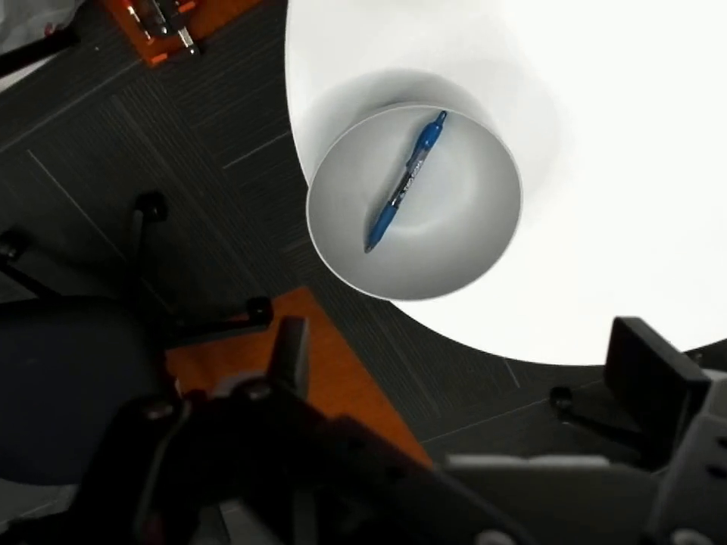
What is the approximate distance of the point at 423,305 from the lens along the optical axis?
56.9cm

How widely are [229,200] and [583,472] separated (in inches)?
49.00

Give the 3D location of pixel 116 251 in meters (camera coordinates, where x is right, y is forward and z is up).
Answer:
(-0.598, 1.332, 0.050)

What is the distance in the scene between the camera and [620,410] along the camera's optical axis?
1554mm

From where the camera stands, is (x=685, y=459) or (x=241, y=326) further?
(x=241, y=326)

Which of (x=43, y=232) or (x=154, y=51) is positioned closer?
(x=154, y=51)

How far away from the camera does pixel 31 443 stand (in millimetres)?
1083

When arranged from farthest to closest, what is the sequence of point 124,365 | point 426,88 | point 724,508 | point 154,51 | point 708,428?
1. point 154,51
2. point 124,365
3. point 426,88
4. point 708,428
5. point 724,508

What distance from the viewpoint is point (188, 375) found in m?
1.532

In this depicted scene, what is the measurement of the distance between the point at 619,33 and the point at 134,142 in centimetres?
103.8

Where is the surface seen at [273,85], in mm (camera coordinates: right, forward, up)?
(-188, 1151, 389)

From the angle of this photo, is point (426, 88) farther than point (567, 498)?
Yes

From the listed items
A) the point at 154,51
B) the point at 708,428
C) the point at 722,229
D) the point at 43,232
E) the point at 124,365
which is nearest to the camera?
the point at 708,428

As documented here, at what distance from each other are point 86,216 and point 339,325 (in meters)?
0.661

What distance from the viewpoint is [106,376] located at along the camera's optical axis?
0.995 metres

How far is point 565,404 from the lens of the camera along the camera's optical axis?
4.942 feet

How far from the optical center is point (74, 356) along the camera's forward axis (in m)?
0.971

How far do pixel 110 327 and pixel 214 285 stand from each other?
0.451 metres

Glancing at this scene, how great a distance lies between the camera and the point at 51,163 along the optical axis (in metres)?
1.221

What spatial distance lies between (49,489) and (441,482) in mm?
2113

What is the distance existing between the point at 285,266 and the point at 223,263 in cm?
15.2

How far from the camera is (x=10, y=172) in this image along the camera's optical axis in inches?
48.55

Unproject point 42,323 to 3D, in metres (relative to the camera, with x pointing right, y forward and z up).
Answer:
(-0.549, 0.937, -0.087)
